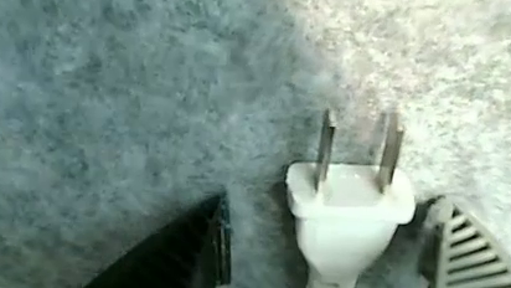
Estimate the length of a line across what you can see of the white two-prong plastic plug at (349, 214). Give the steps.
Physical size ≈ 2.3 cm
Edges: (295, 223), (416, 204)
Size in the image = √((416 − 295)² + (223 − 204)²) = 122 px
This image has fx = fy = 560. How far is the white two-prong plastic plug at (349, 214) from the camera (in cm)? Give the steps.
Depth = focal length × physical size ÷ size in the image = 560 × 2.3 ÷ 122 = 10.6 cm
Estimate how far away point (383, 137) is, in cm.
10.7
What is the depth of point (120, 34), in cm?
10.0
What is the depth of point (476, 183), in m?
0.110
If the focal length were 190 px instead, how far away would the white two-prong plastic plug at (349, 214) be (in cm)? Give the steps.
Depth = focal length × physical size ÷ size in the image = 190 × 2.3 ÷ 122 = 3.6 cm
